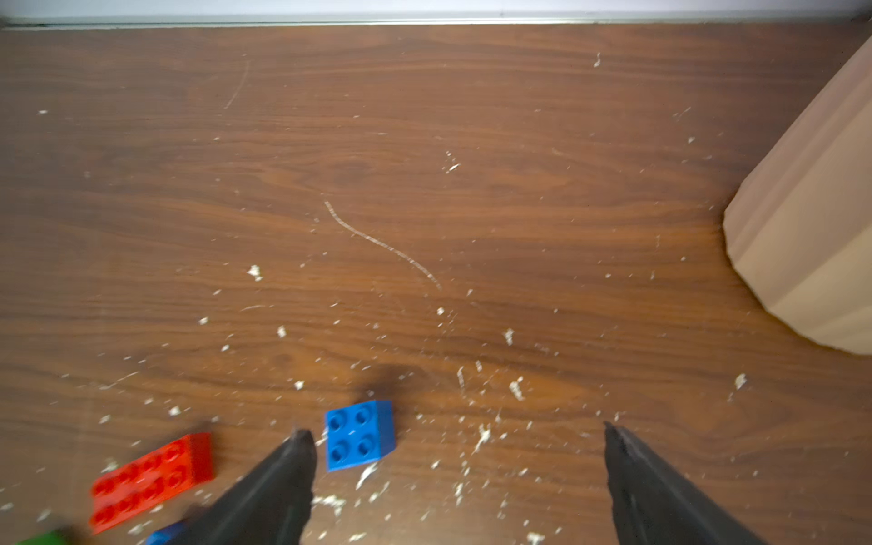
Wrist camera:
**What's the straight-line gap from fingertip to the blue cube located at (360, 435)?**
About 114mm

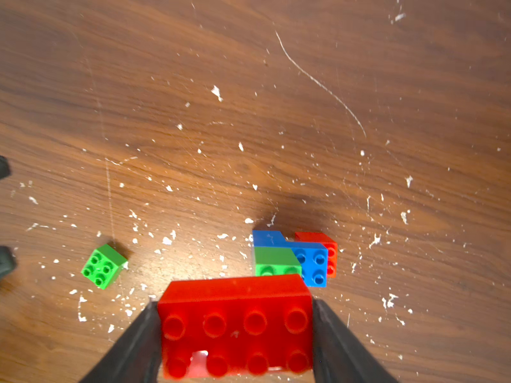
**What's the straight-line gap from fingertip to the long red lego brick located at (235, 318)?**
About 15mm

